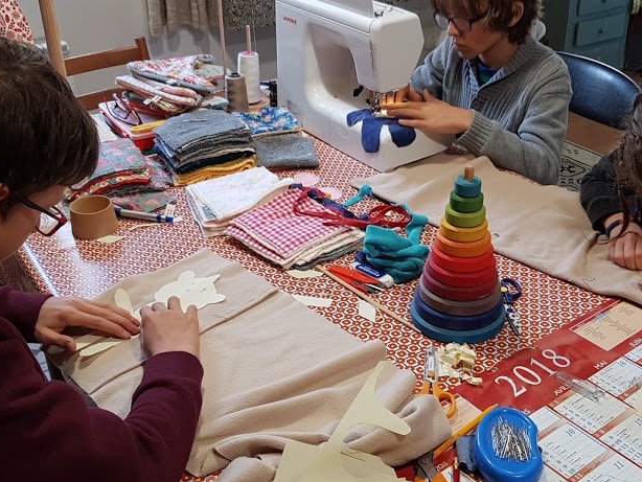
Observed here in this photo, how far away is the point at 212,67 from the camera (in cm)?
210

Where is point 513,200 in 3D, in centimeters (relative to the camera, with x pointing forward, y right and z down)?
(159, 44, -9)

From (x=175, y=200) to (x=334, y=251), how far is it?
465 mm

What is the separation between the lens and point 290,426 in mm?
981

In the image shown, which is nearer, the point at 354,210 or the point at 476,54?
the point at 354,210

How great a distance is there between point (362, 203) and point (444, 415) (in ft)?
2.40

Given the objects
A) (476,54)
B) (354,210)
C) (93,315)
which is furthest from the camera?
(476,54)

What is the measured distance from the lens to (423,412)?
94 centimetres

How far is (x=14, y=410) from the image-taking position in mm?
760

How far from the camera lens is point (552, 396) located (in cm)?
104

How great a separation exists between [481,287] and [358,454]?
0.38 metres

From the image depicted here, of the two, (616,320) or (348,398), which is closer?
(348,398)

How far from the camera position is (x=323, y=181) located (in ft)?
5.64

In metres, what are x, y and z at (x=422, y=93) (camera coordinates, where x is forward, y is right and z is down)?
(1.84, 0.27, -0.39)

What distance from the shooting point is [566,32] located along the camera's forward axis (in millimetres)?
4333

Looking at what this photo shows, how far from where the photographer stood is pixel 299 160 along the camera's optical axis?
5.82 ft

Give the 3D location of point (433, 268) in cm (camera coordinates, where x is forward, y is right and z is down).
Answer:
(116, 19, 5)

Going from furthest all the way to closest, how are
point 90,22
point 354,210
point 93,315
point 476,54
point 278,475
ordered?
point 90,22, point 476,54, point 354,210, point 93,315, point 278,475

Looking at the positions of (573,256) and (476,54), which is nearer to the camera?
(573,256)

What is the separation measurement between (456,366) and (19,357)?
2.10ft

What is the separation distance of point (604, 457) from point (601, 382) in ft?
0.52

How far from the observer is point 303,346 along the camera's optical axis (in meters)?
1.12

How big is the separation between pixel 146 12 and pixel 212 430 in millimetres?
2989
